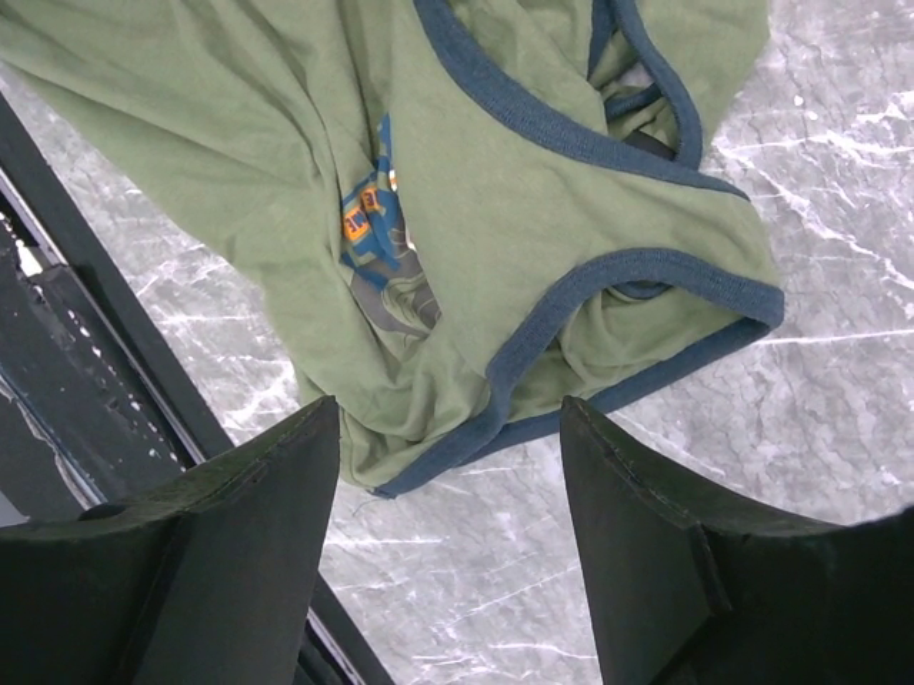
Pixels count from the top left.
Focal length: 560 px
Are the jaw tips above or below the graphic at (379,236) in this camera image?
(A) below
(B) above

(A)

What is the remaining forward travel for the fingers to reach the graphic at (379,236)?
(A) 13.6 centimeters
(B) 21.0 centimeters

(A)

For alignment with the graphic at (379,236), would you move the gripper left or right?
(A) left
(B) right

(A)

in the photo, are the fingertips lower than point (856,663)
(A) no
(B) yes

(A)

